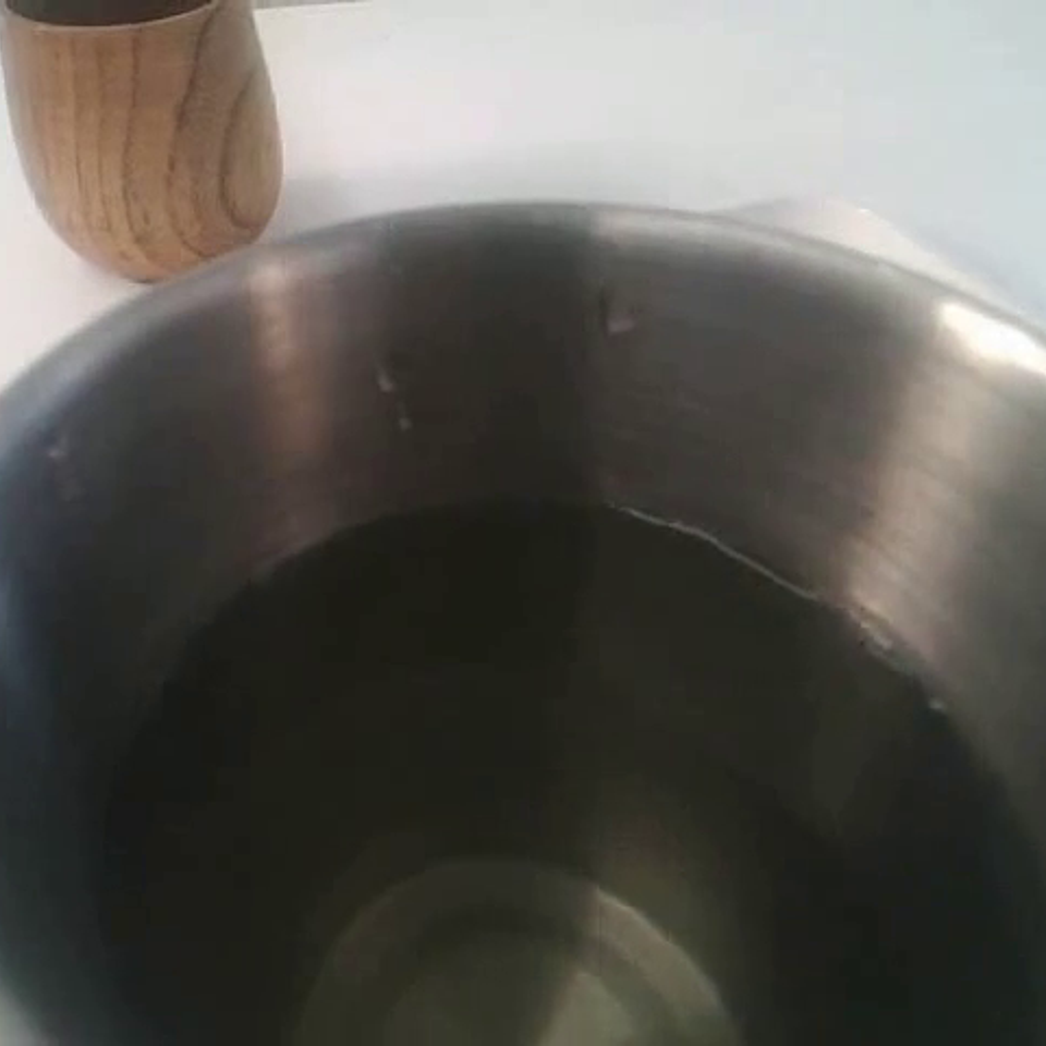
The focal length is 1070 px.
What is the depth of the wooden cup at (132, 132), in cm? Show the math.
Actual size ≈ 7.1 cm
Opposite edges: (21, 148), (273, 112)
Apparent size = sqrt((273 - 21)^2 + (148 - 112)^2) = 255 px
Depth = focal length * actual size / apparent size = 1070 * 7.1 / 255 = 29.8 cm
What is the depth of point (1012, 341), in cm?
8.4
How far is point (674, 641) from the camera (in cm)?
12.2
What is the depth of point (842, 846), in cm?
11.5
